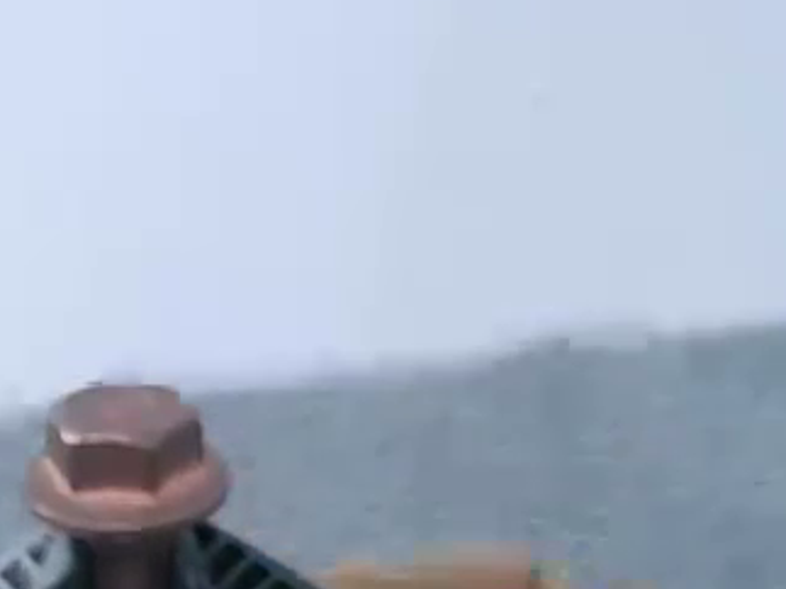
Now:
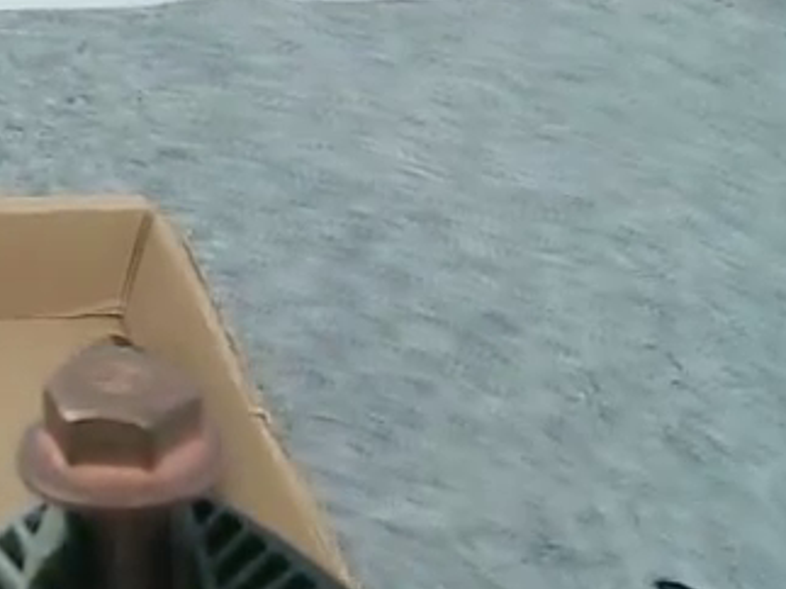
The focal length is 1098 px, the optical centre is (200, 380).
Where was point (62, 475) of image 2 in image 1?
moved
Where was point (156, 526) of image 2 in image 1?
on the gripper
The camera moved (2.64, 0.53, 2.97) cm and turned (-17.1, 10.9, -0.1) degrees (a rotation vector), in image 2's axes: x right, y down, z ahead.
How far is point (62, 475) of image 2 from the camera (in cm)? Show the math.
Match in image 1: it moved, so can't triangulate
Estimated depth ~ 11.0 cm
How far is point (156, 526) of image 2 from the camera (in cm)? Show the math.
Match in image 1: it moves with the camera, so can't triangulate
Estimated depth ~ 11.2 cm
